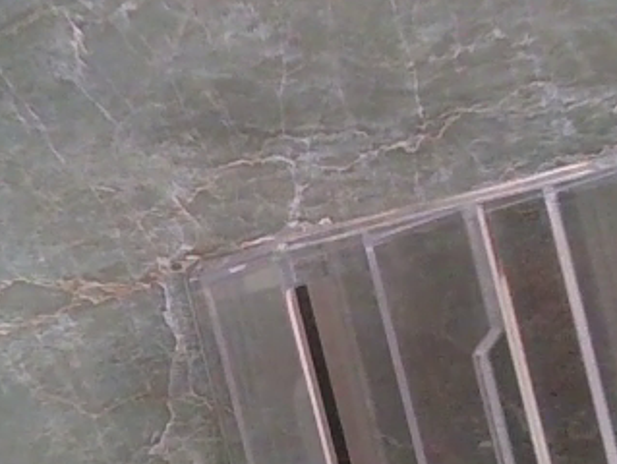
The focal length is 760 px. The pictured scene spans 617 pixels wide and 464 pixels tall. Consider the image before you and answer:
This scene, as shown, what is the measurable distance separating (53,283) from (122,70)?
5.2cm

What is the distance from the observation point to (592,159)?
0.19 metres

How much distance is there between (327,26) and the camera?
18.2cm

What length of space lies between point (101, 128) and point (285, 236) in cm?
4.9

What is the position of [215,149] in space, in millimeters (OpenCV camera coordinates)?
(-22, -19, 177)

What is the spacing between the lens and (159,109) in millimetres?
176

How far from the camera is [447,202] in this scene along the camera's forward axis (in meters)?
0.18

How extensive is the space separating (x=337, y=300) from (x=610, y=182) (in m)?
0.07

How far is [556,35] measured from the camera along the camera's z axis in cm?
18.8

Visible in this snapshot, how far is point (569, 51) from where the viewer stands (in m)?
0.19

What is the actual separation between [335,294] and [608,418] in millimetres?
72

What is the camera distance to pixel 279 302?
175 millimetres

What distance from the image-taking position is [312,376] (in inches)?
6.88

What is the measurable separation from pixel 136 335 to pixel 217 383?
0.071ft

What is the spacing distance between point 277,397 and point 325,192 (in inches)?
1.93

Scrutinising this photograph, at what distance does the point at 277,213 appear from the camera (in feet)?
0.58

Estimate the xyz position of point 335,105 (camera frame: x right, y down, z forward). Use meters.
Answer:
(0.006, -0.030, 0.181)

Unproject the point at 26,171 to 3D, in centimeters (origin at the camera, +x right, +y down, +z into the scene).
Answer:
(-6.5, -1.4, 17.2)
